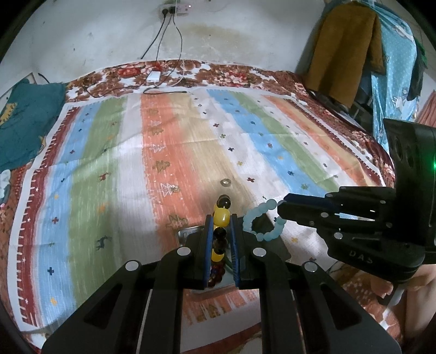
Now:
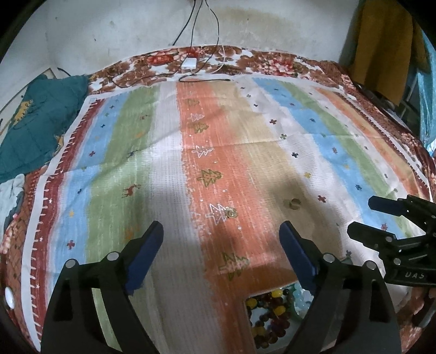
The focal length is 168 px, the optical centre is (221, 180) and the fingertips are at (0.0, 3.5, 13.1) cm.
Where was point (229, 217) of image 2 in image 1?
[174, 191]
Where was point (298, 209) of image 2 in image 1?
[229, 186]
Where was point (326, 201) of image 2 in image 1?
[254, 182]
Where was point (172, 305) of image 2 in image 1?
[132, 254]
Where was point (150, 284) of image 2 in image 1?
[116, 240]
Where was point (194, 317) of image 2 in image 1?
[147, 260]
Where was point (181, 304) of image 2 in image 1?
[138, 253]
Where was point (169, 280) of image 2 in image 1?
[130, 236]
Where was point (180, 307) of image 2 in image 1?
[137, 254]
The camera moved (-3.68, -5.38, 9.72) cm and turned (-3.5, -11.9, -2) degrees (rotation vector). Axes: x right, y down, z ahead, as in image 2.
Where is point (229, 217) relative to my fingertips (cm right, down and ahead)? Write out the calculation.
Same point in image 1: (174, 191)
Lens distortion: small
Without the rotation = (174, 191) rotated by (3.5, 11.9, 2) degrees = (210, 179)
Parallax in y = 179 − 217 = -38 px
Pixels from centre = 179 − 180 = -1 px
Depth = (focal length × move down − pixels from centre × move ahead) / parallax = (168 × (-5.38) − (-1) × 9.72) / (-38) = (-903.84 − (-9.72)) / (-38) = -894.12 / (-38) = 23.5 cm
Right of the camera = (x − centre x) × depth / focal length = (229 − 221) × 23.5 / 168 = 1.1 cm
Down from the camera = (y − centre y) × depth / focal length = (217 − 180) × 23.5 / 168 = 5.2 cm
From the fingertips = (right, down, depth) − fingertips = (1.1, 5.2, 23.5) − (0.0, 3.5, 13.1) = (1.1, 1.7, 10.4) cm
Between the fingers? no
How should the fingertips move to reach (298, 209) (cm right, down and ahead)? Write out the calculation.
Same point in image 1: (229, 186)
Lens distortion: too large to triangulate
Depth by eye ≈ 25.7 cm
Right of the camera ≈ 13.0 cm
Down from the camera ≈ 4.9 cm
From the fingertips = (right, down, depth) − fingertips = (13.0, 4.9, 25.7) − (0.0, 3.5, 13.1) = (13.0, 1.4, 12.6) cm
Between the fingers? no
